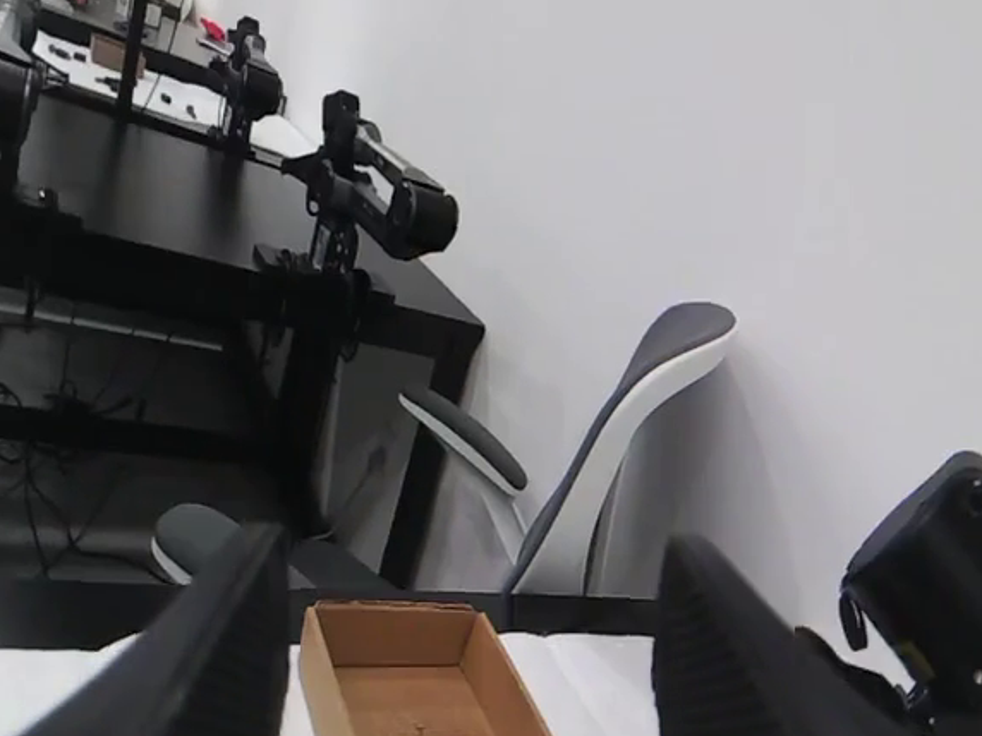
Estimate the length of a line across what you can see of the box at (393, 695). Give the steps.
Real span ≈ 12.3 cm
Edges: (306, 695), (529, 695)
Span in the image = 529 − 306 = 223 px
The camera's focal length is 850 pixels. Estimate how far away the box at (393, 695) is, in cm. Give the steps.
Distance from the camera = focal length × real span ÷ span in the image = 850 × 12.3 ÷ 223 = 46.9 cm
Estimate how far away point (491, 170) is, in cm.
117.9
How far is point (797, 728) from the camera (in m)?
0.079
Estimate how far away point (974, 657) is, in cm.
29.9
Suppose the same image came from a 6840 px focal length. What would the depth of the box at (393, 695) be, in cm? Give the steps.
Distance from the camera = focal length × real span ÷ span in the image = 6840 × 12.3 ÷ 223 = 377.3 cm
